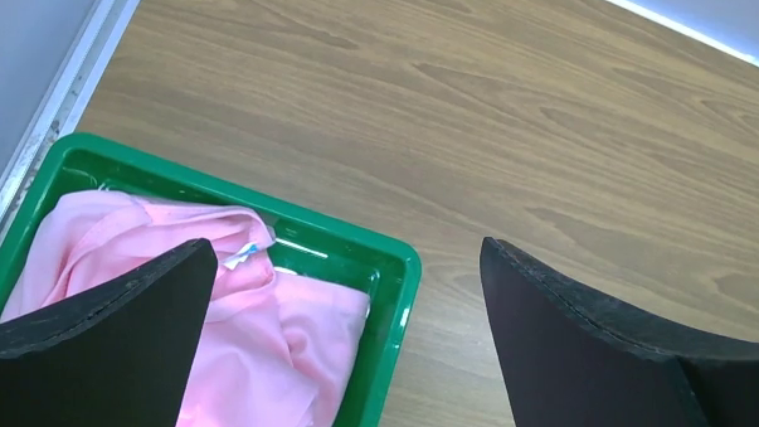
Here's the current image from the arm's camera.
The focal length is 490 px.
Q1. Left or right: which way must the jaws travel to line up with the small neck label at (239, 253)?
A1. With respect to the fingers, the small neck label at (239, 253) is located on the left.

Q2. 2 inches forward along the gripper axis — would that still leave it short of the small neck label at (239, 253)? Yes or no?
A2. yes

